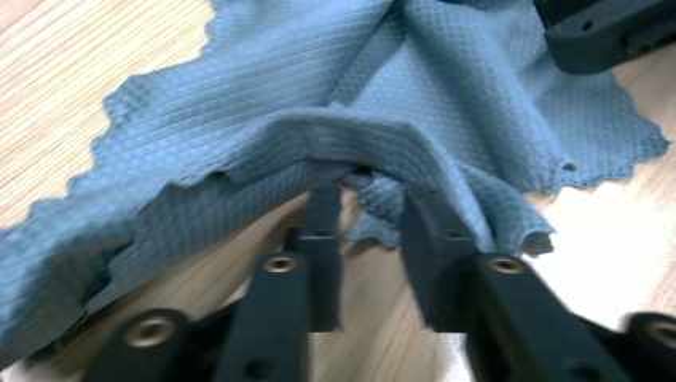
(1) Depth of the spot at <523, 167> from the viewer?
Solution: Close to 11.3 centimetres.
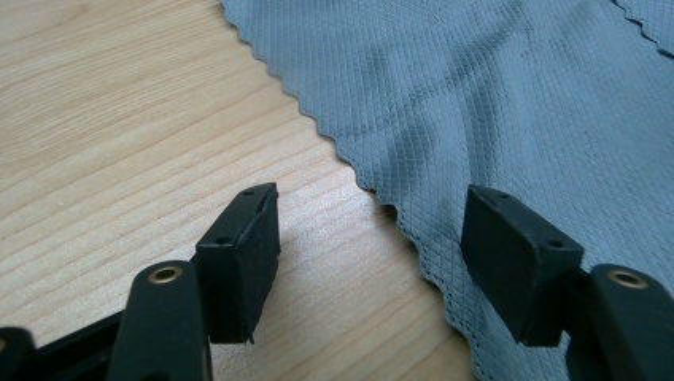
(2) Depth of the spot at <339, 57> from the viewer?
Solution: Close to 15.4 centimetres.
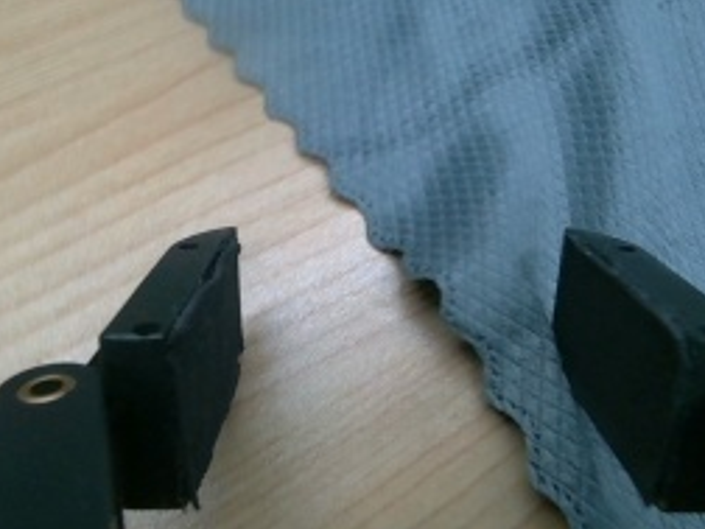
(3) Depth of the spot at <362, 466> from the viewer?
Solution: Close to 9.9 centimetres.
